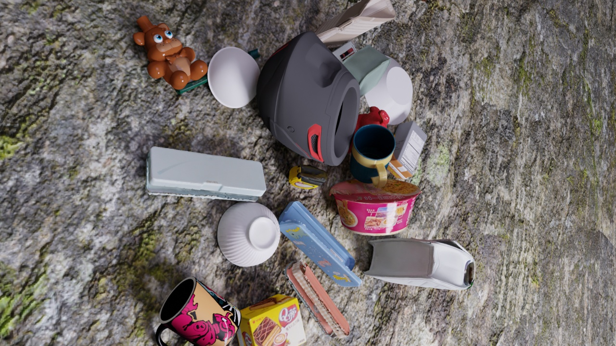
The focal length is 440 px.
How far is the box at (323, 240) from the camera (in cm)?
87.1
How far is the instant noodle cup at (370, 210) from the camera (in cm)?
90.5
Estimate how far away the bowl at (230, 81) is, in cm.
79.4
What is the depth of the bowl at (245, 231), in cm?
78.0
